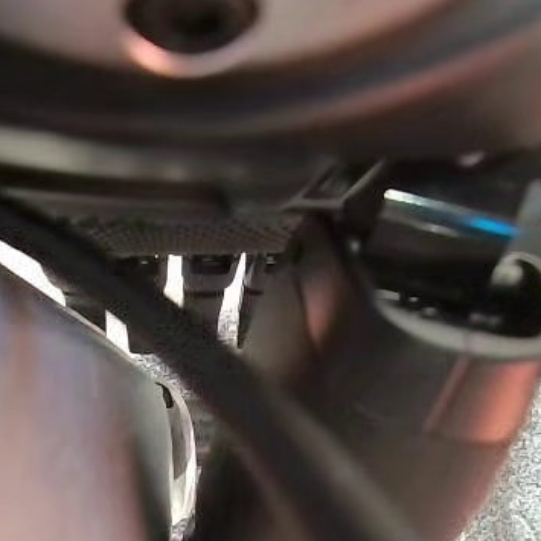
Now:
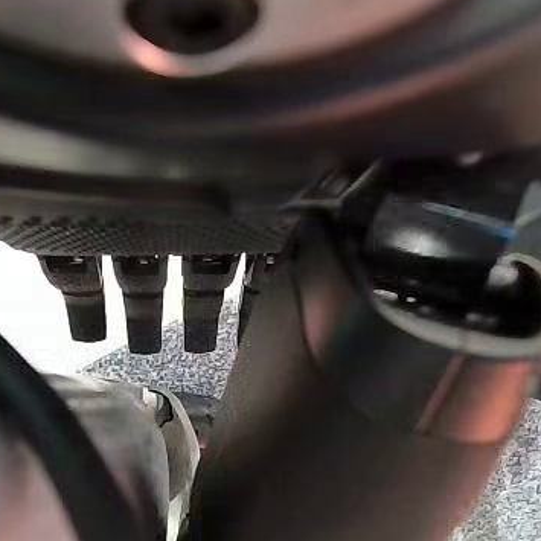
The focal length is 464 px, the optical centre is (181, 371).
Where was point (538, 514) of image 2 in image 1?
out of view
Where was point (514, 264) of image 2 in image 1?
on the gripper
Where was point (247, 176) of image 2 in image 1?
on the gripper
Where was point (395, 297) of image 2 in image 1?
on the gripper
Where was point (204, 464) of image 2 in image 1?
on the gripper
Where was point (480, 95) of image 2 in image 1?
on the gripper
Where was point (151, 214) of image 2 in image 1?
on the gripper
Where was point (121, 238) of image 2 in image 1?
on the gripper
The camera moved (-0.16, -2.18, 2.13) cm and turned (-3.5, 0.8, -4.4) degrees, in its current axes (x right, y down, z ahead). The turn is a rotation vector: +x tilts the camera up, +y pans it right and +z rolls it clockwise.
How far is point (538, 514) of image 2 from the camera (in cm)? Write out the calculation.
Same point in image 1: out of view, so can't triangulate
Depth ≈ 56.7 cm
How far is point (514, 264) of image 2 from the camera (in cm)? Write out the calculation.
Same point in image 1: it moves with the camera, so can't triangulate
Depth ≈ 6.1 cm
